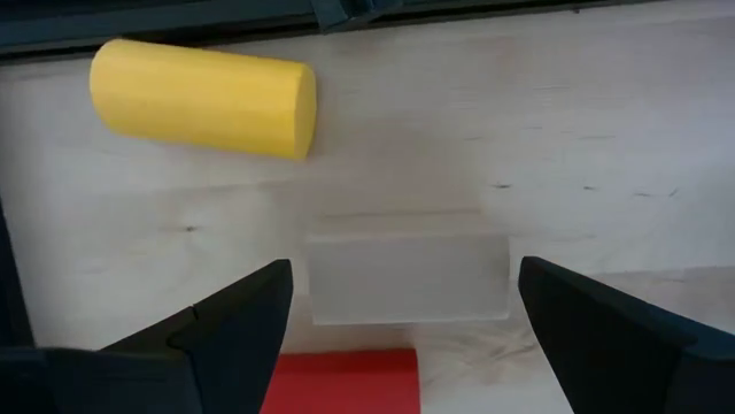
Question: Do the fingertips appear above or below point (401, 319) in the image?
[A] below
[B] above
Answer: B

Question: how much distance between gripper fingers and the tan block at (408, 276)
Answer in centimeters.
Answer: 1.1cm

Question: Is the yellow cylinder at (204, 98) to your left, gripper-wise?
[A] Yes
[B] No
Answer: A

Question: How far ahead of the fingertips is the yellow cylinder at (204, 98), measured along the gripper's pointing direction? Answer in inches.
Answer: 0.7in

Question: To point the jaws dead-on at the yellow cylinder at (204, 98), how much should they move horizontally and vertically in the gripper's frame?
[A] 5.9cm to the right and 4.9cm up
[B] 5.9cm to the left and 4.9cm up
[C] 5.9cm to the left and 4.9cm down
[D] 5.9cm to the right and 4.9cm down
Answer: B

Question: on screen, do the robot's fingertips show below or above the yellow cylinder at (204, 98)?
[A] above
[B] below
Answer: B

